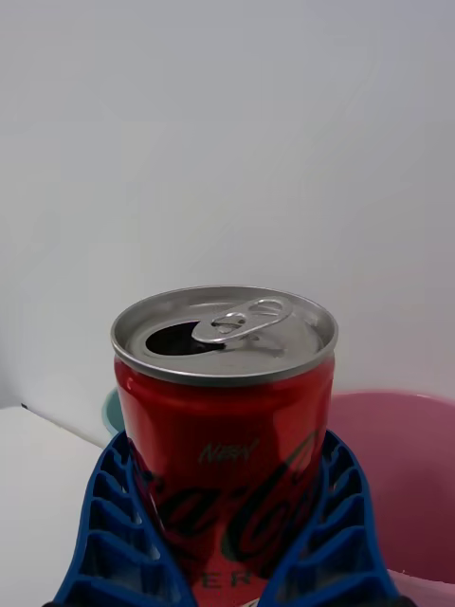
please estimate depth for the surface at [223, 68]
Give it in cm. Relative to the camera, the surface at [223, 68] sits at a depth of 31.3 cm.
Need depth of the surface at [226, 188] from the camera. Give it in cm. The estimated depth of the surface at [226, 188] from the camera is 34.7 cm.
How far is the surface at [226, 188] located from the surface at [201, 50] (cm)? The distance of the surface at [226, 188] from the surface at [201, 50] is about 11.7 cm.
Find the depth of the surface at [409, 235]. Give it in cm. The estimated depth of the surface at [409, 235] from the camera is 27.0 cm.
